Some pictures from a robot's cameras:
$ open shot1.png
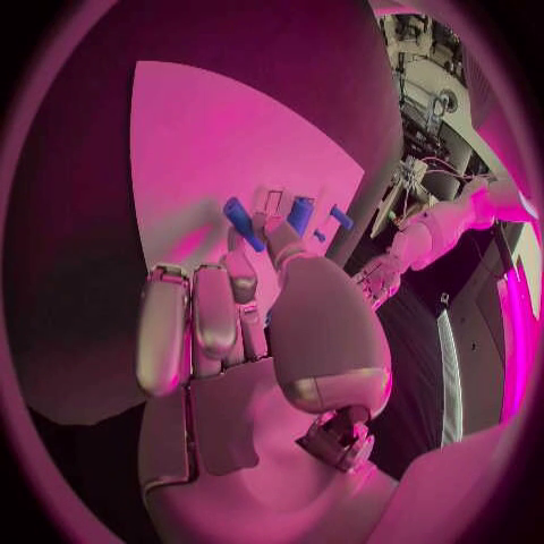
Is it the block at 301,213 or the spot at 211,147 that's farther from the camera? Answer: the block at 301,213
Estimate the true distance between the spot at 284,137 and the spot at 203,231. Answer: roughly 10.8 cm
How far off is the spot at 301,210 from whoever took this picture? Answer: roughly 16.4 cm
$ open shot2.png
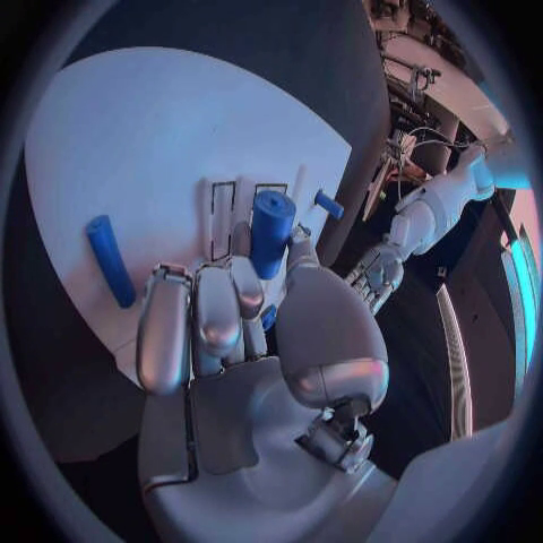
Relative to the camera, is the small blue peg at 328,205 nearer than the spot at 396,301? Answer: yes
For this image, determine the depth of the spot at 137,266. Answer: roughly 8.5 cm
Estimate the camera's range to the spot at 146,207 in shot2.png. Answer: roughly 7.5 cm
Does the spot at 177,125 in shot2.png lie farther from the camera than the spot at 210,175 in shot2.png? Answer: no
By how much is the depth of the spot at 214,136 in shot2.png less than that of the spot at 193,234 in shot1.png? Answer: 4.3 cm
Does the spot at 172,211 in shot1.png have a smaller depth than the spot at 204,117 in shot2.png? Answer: no
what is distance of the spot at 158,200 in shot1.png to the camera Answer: roughly 9.0 cm
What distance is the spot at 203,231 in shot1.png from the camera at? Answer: roughly 13.2 cm
